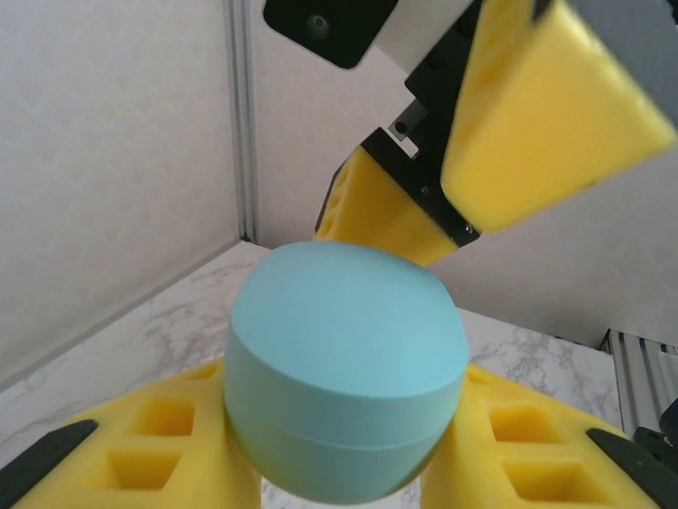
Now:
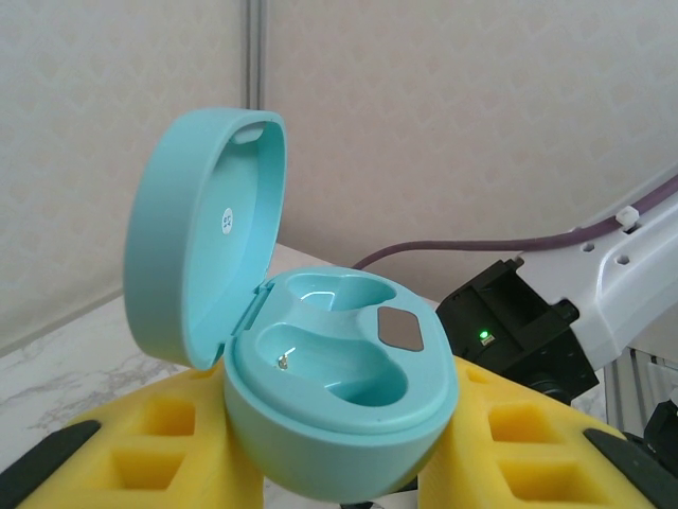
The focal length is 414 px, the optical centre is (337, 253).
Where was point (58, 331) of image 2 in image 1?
[62, 358]
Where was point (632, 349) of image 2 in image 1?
[641, 338]
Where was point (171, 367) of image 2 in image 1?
hidden
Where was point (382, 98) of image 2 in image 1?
[375, 99]
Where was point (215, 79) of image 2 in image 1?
[204, 90]
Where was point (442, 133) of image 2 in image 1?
hidden
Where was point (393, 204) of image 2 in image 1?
hidden
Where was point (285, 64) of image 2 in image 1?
[274, 70]
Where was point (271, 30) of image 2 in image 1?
[258, 37]
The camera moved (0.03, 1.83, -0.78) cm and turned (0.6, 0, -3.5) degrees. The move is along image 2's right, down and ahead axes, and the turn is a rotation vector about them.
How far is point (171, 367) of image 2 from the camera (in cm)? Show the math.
Same point in image 1: hidden, so can't triangulate
Depth ≈ 53.4 cm
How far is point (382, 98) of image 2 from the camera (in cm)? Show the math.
Same point in image 1: (375, 99)
Lens distortion: small
Without the rotation = (375, 99) rotated by (-0.6, 0, 3.5) degrees = (384, 107)
Parallax in y = 107 - 98 = 9 px, too small to triangulate
Depth ≈ 71.8 cm
